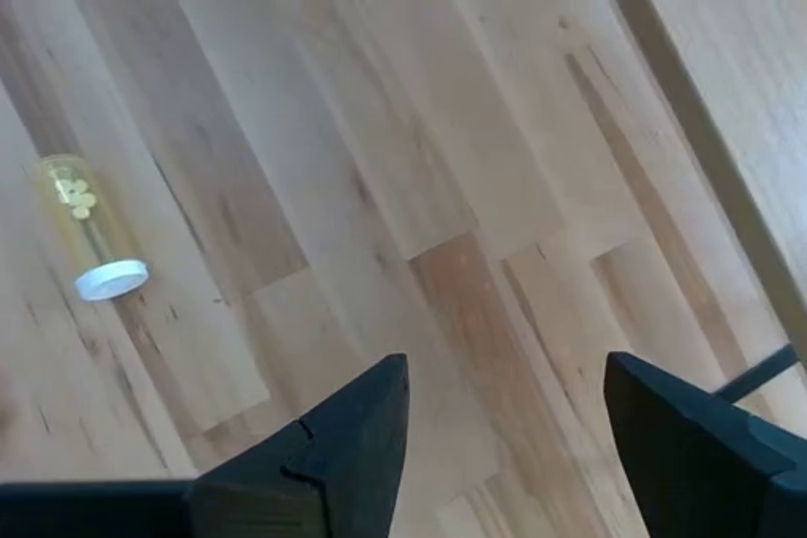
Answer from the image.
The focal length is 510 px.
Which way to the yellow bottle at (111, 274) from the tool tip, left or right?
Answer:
left
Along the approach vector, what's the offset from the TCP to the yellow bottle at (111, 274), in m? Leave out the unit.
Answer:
0.111
